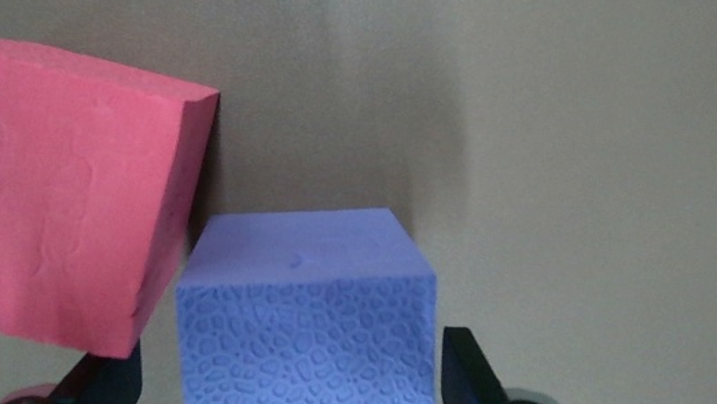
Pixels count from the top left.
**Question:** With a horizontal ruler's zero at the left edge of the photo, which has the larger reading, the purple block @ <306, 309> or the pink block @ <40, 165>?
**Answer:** the purple block

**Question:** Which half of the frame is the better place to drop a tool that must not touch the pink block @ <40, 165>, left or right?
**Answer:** right

